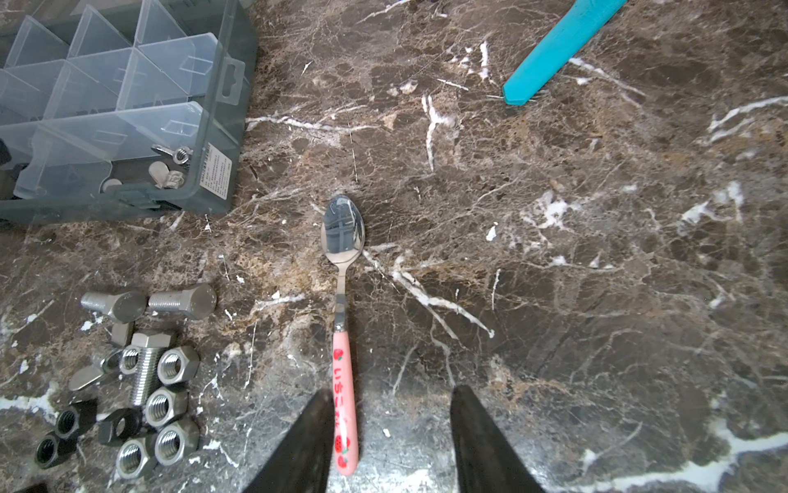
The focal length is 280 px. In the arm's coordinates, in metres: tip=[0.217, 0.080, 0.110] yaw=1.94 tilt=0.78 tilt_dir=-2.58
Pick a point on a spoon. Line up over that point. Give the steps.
Spoon: pixel (341, 247)
Where the gripper would land: (418, 367)
Gap right in the picture ≈ -0.051 m
Gap up in the picture ≈ 0.078 m
Picture right, in the arm's axes = (cos(yaw), sin(yaw)) = (cos(1.94), sin(1.94)) = (-0.361, 0.933)
Picture up, in the arm's axes = (-sin(yaw), cos(yaw)) = (-0.933, -0.361)
Move = gap right * picture right + gap up * picture up = -0.051 * (-0.361, 0.933) + 0.078 * (-0.933, -0.361) = (-0.054, -0.076) m
Target = tip + move = (0.217, 0.080) + (-0.054, -0.076) = (0.163, 0.004) m
Distance to move = sqrt((-0.054)^2 + (-0.076)^2) = 0.093 m
Lined up to begin with (within 0.02 m)? 0.093 >= 0.02, so no
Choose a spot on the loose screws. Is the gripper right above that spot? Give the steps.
Loose screws: pixel (183, 300)
Where the gripper would land: (418, 367)
Gap right in the picture ≈ -0.173 m
Gap up in the picture ≈ 0.044 m
Picture right, in the arm's axes = (cos(yaw), sin(yaw)) = (cos(1.94), sin(1.94)) = (-0.361, 0.933)
Picture up, in the arm's axes = (-sin(yaw), cos(yaw)) = (-0.933, -0.361)
Move = gap right * picture right + gap up * picture up = -0.173 * (-0.361, 0.933) + 0.044 * (-0.933, -0.361) = (0.021, -0.177) m
Target = tip + move = (0.217, 0.080) + (0.021, -0.177) = (0.238, -0.097) m
Distance to move = sqrt(0.021^2 + (-0.177)^2) = 0.178 m
Lined up (within 0.02 m)? 0.178 >= 0.02, so no
